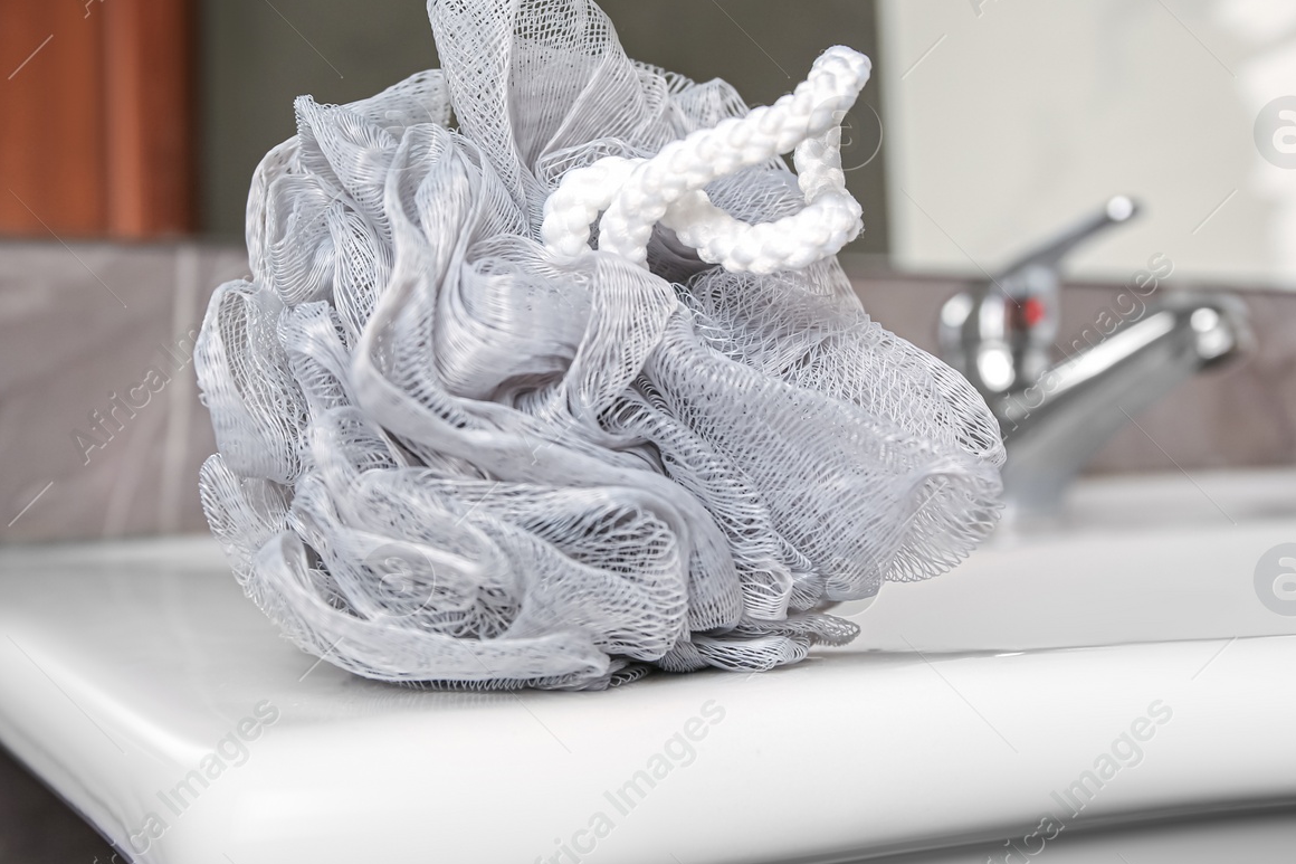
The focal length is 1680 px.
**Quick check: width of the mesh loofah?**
About 11.9 cm

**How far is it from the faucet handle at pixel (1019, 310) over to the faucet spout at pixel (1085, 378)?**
About 3.0 cm

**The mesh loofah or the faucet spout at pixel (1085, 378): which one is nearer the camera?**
The mesh loofah

